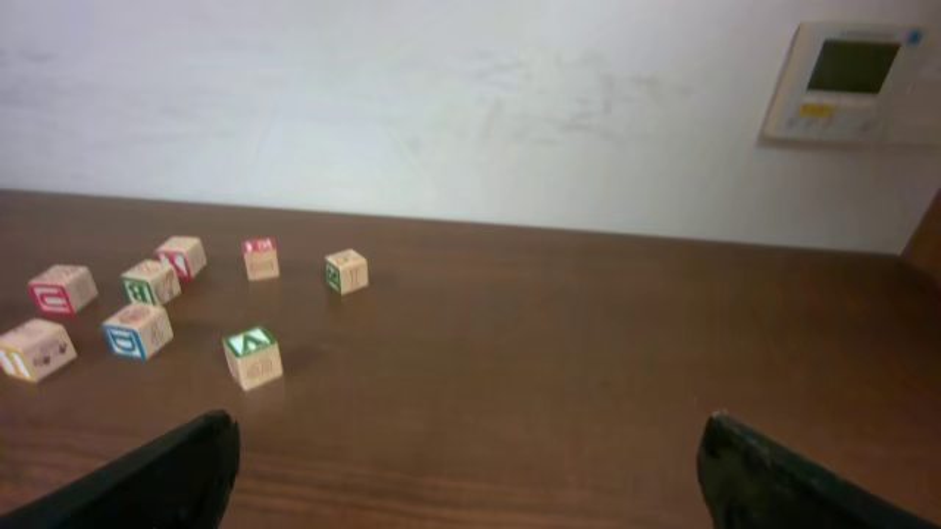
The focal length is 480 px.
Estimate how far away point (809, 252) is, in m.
0.616
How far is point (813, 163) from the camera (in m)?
0.566
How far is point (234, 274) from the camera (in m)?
0.487
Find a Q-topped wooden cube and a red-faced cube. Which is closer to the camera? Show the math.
Q-topped wooden cube: at (347, 274), depth ≈ 45.8 cm
Red-faced cube: at (63, 288), depth ≈ 39.8 cm
Compare the depths: 39.8 < 45.8
Closer to the camera: red-faced cube
